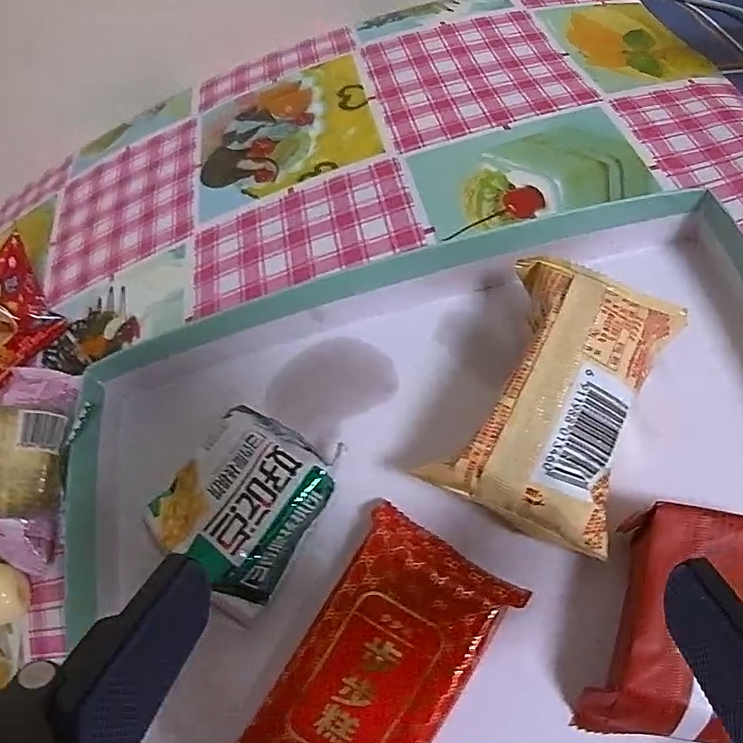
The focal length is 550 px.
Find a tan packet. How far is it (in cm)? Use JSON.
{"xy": [565, 394], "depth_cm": 15.9}
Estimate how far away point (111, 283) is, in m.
0.287
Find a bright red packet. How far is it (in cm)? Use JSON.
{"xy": [373, 689], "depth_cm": 15.8}
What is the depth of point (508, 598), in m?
0.168
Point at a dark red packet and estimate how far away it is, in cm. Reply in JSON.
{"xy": [641, 638], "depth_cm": 13.7}
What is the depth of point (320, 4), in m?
0.330
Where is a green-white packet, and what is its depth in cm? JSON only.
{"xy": [243, 506], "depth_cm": 17.8}
